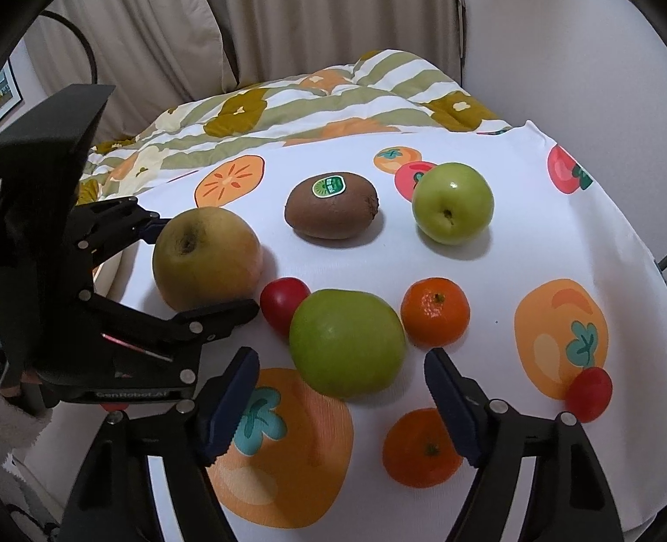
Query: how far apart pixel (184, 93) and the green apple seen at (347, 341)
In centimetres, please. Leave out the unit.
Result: 143.2
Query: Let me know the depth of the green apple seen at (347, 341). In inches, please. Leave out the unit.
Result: 3.9
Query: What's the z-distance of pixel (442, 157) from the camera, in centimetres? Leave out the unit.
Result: 22.6
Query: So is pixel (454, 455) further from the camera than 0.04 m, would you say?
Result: Yes
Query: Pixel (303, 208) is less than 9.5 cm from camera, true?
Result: No
